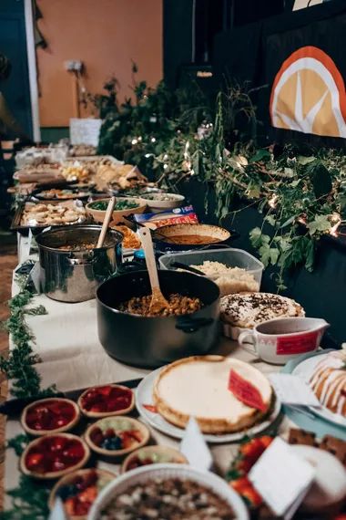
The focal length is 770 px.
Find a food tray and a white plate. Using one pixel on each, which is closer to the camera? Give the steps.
Food tray: pixel (217, 256), depth ~ 214.9 cm
White plate: pixel (179, 432), depth ~ 141.5 cm
Compare the depths: 141.5 < 214.9
Closer to the camera: white plate
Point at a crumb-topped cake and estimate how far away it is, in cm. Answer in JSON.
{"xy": [167, 502], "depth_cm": 122.4}
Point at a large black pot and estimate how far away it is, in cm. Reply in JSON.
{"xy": [157, 329], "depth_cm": 156.9}
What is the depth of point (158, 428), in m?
1.429
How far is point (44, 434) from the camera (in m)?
1.416
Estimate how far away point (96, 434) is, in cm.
141.5
